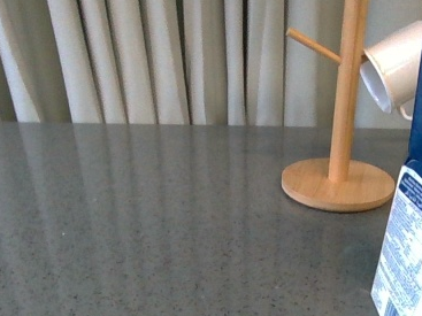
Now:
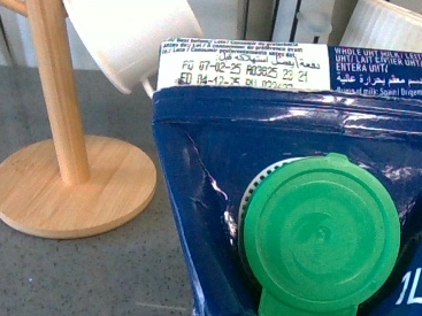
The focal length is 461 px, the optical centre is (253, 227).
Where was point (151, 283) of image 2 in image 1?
hidden
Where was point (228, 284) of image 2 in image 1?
moved
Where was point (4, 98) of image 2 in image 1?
[251, 142]
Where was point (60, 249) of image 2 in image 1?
[344, 218]
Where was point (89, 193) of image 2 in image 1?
[352, 186]
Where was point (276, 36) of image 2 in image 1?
out of view
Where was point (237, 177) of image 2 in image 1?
moved
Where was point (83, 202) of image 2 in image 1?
[351, 191]
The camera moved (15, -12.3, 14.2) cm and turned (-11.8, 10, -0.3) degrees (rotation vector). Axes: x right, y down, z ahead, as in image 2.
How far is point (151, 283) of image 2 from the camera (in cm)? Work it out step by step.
In image 1: hidden, so can't triangulate
Estimated depth: about 31.6 cm
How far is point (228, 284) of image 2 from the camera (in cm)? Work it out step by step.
In image 1: it moved, so can't triangulate
Estimated depth: about 8.4 cm
